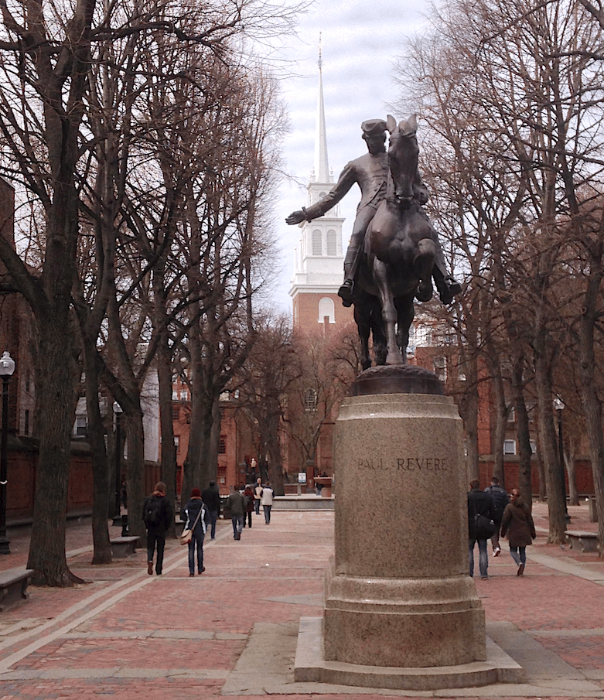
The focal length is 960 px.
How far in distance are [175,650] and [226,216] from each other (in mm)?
22406

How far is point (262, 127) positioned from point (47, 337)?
710 inches

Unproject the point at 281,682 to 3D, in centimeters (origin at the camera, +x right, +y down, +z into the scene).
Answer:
(-18, 299, 859)

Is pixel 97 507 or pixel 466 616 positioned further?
pixel 97 507

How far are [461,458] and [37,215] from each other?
79.4ft

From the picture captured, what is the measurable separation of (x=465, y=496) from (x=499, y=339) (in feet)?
97.0

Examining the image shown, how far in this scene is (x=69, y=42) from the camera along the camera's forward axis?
15.1m

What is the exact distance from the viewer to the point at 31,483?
3384cm

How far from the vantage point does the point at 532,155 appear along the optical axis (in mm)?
24500

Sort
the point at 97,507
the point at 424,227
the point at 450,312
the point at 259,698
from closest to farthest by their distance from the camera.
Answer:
the point at 259,698
the point at 424,227
the point at 97,507
the point at 450,312

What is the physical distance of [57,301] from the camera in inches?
669

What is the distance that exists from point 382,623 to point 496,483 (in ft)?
49.8

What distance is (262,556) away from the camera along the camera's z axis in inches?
923

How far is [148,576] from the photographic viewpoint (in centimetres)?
1883

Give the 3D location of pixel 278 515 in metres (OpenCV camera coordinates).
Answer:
(-1.19, 8.50, 49.12)

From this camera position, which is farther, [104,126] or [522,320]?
[522,320]

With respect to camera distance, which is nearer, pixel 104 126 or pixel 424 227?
pixel 424 227

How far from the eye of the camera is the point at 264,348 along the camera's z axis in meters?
53.3

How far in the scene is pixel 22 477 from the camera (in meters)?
33.1

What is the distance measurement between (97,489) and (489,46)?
42.8 ft

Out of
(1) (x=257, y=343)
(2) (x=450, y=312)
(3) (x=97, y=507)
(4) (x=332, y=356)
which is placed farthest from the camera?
(4) (x=332, y=356)

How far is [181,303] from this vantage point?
27219 millimetres

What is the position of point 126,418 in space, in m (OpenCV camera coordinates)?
(-4.54, 1.78, 24.75)
